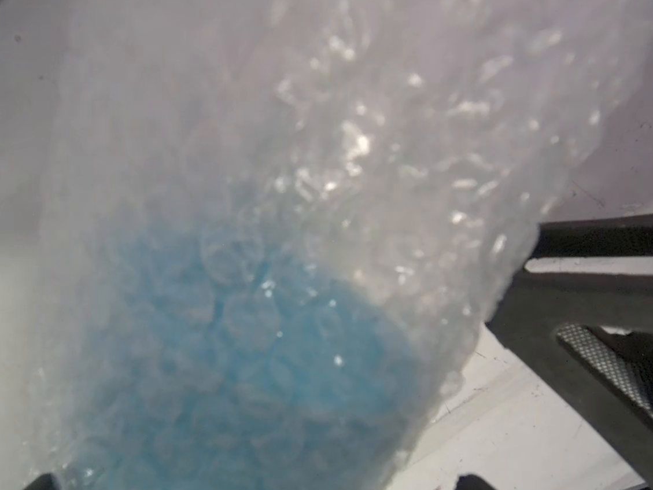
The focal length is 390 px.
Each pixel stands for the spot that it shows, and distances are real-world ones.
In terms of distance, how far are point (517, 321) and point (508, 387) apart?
0.120 m

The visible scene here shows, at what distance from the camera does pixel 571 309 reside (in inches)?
4.43

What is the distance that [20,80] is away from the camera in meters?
0.106

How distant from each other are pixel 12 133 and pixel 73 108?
2.1 cm

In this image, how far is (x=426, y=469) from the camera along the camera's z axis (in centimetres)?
22.2

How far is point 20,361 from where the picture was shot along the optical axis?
12.9 cm

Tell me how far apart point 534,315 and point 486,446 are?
149 mm

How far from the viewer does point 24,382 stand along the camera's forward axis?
13.2cm

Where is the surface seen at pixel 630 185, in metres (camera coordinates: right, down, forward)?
(0.130, -0.023, 0.195)

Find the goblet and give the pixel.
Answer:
(234,367)

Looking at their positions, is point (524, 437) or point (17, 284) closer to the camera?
point (17, 284)

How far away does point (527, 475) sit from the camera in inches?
10.04

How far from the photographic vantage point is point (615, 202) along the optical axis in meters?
0.195

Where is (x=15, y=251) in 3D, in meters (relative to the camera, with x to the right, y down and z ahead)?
(-0.106, 0.002, 0.118)

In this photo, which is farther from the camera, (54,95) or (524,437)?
(524,437)

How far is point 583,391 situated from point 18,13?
0.184 metres

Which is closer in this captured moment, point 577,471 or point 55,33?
point 55,33

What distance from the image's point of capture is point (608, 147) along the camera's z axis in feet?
0.602
